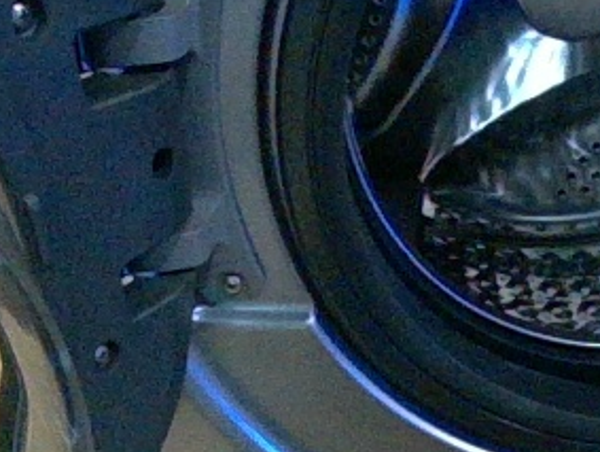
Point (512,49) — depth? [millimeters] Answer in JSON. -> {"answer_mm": 767}
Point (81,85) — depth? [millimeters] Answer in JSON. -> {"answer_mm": 283}
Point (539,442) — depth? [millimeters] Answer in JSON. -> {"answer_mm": 432}
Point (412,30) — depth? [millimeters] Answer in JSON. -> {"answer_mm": 765}
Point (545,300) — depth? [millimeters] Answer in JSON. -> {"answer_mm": 724}
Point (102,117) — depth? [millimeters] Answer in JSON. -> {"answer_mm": 293}
